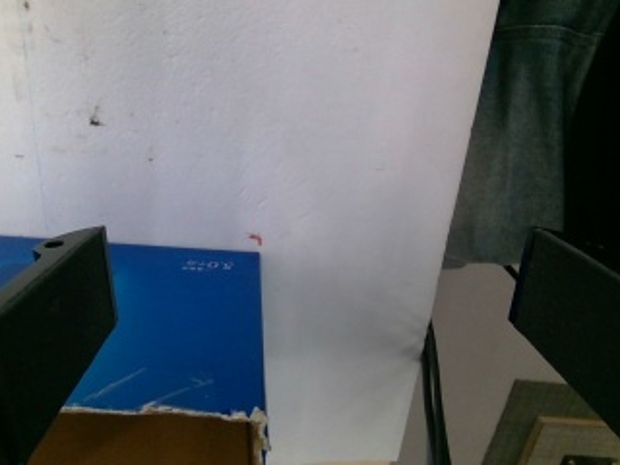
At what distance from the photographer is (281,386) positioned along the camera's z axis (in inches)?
14.02

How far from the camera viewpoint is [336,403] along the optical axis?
1.212 ft

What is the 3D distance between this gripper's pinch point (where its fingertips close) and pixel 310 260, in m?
0.20

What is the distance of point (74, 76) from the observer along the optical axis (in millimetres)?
255

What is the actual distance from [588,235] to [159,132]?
0.38 metres

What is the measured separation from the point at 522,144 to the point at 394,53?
0.579ft

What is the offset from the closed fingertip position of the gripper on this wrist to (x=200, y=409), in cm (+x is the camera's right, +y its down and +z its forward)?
(-4.2, 6.1, 4.5)

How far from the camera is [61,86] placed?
0.838ft

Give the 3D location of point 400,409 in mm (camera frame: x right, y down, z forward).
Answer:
(79, 157, 380)

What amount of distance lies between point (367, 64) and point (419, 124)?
0.06m

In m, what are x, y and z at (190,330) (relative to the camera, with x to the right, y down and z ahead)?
(-0.060, 0.049, 0.208)

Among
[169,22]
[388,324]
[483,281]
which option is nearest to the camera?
[169,22]

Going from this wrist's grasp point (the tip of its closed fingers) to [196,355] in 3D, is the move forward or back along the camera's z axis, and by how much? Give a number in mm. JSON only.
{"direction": "forward", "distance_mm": 76}

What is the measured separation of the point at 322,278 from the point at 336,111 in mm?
123

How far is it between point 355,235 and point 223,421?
178mm

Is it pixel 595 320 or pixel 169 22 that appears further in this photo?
pixel 169 22

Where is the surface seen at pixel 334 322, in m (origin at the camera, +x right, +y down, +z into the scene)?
(0.019, 0.072, 0.340)

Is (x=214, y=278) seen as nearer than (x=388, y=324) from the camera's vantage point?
Yes

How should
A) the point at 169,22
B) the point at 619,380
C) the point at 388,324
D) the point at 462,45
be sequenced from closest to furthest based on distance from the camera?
the point at 619,380
the point at 169,22
the point at 462,45
the point at 388,324

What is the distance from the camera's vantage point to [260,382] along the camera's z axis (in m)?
0.18

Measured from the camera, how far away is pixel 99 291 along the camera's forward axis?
0.286 feet

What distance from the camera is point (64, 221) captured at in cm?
28.5

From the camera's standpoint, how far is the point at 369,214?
312 mm

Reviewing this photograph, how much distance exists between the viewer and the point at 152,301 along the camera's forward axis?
0.23 meters

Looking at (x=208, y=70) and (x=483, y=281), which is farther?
(x=483, y=281)

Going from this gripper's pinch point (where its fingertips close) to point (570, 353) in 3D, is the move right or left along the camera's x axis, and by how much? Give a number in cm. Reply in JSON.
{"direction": "right", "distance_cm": 5.1}

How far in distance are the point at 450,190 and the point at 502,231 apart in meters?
0.13
